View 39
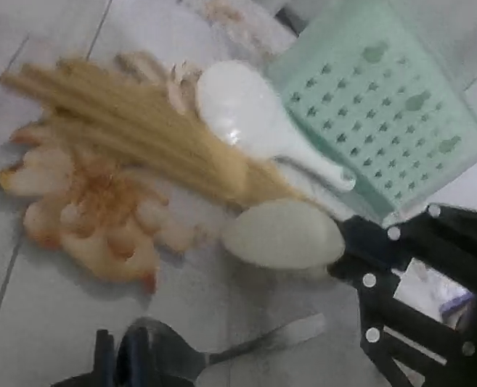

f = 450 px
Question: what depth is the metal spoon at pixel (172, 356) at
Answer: 14.2 centimetres.

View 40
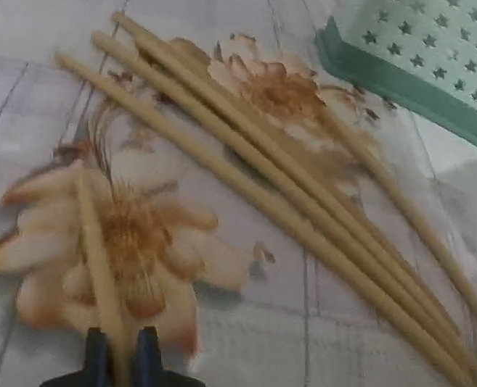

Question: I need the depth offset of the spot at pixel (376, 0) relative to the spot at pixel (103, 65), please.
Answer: 3.5 centimetres.

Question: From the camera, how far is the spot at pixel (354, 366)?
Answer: 15.3 centimetres.

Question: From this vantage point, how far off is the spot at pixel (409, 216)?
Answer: 21.8 centimetres.

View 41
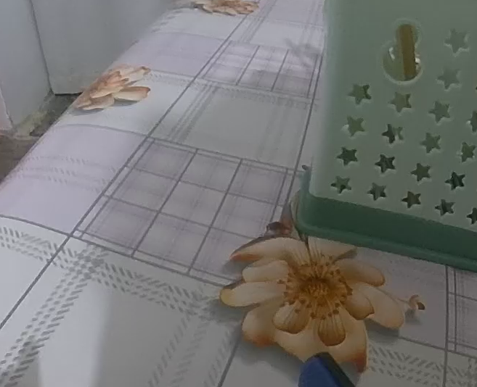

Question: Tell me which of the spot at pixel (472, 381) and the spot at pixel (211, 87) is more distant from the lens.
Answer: The spot at pixel (211, 87).

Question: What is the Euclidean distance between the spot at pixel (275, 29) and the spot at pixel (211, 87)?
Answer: 17.3 centimetres.

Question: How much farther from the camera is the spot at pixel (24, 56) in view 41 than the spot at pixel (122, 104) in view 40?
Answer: 95.8 centimetres.

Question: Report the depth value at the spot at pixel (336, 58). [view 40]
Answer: 27.5 centimetres.

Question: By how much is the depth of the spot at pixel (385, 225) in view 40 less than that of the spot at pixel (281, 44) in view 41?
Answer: 23.7 centimetres.

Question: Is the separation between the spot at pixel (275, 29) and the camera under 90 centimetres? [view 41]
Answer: Yes.

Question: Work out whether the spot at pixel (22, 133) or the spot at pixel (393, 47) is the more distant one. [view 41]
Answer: The spot at pixel (22, 133).

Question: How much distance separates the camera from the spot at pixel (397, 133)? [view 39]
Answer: 36.4 centimetres.

